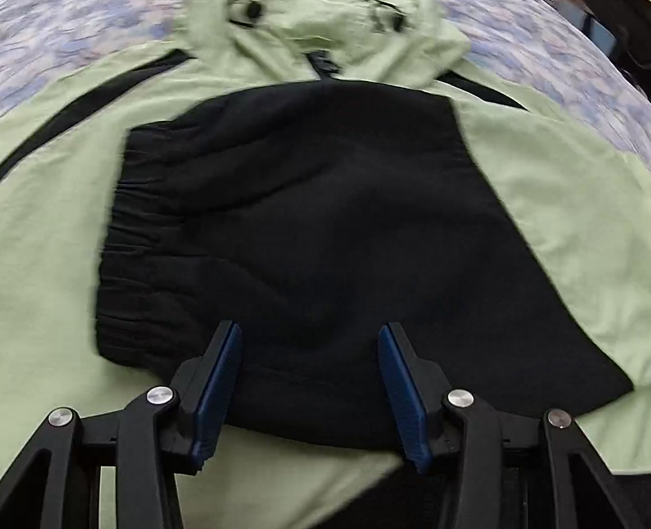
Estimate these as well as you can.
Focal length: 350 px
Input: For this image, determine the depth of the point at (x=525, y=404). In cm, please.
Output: 11.6 cm or so.
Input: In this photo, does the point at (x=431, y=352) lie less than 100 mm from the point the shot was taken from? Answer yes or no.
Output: no
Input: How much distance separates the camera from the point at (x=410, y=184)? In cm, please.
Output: It's about 15.1 cm away.
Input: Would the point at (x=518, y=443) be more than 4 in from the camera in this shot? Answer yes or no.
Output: no
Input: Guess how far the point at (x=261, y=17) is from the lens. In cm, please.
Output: Looks like 21.2 cm.
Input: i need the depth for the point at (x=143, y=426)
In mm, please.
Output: Depth: 63 mm.
